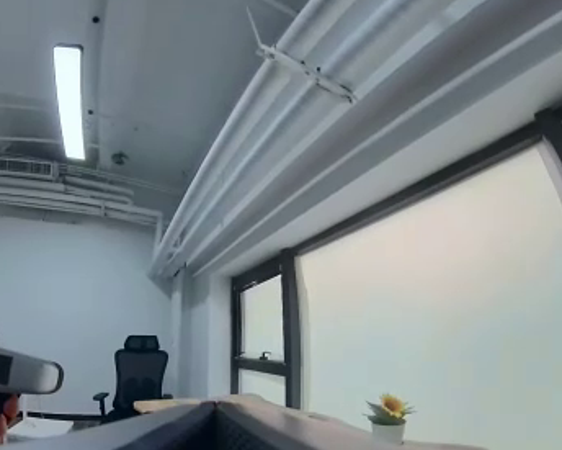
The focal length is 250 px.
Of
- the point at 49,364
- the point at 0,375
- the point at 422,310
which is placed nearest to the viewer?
the point at 0,375

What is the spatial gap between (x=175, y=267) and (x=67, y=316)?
1.56 m

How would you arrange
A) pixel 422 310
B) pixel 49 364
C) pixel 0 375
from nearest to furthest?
pixel 0 375
pixel 49 364
pixel 422 310

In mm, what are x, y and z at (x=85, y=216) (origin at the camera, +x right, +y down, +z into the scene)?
(-2719, -242, 2852)

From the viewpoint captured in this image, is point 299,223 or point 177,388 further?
point 177,388

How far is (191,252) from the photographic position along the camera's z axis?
2.40 metres

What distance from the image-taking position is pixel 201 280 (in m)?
2.67

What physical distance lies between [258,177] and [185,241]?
3.745 ft

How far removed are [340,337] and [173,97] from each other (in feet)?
8.24

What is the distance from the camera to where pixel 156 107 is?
2.27 meters

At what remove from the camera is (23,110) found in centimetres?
177.2

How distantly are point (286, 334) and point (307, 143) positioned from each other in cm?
124.8

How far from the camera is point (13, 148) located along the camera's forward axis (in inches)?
82.28

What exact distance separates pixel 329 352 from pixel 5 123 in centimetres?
404.2

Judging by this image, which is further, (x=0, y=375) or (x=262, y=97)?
(x=262, y=97)

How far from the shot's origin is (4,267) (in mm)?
1901

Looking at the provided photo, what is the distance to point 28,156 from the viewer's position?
226.9cm

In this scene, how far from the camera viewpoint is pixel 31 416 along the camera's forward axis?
1346mm

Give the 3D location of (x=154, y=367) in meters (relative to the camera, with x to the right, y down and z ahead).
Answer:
(-1.150, 1.317, 1.842)

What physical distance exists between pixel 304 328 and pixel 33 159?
344.2 cm

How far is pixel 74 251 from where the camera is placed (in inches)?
100.92

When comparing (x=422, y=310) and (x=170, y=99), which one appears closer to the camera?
(x=422, y=310)

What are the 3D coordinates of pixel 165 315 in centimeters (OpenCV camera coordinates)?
(-152.7, 118.7, 291.2)
